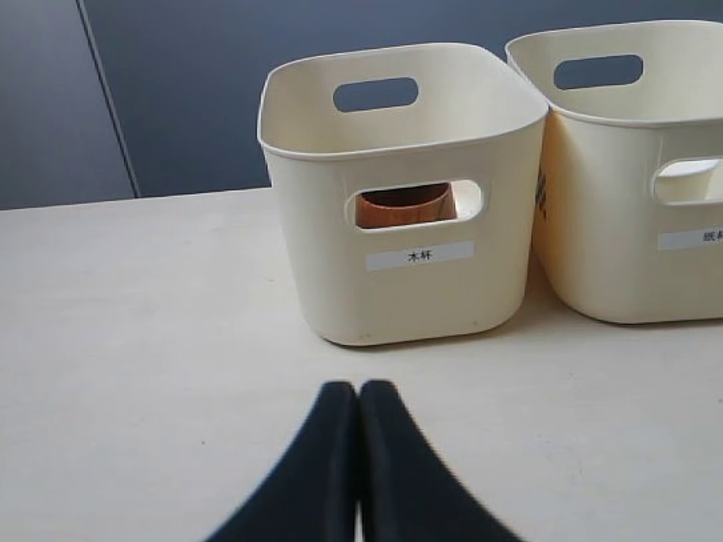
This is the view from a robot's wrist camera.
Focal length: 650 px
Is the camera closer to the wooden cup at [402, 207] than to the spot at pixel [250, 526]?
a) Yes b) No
b
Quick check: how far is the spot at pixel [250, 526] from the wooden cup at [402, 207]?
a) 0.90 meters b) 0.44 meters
b
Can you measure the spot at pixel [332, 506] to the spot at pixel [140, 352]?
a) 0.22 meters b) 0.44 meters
b
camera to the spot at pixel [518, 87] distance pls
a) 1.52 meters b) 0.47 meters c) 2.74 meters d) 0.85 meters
b
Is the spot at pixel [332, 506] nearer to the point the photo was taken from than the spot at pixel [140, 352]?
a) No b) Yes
b
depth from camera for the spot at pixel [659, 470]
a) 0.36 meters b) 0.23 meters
a
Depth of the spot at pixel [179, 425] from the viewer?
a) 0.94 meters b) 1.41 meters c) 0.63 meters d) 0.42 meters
d
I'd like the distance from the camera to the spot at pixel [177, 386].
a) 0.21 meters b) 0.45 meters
b
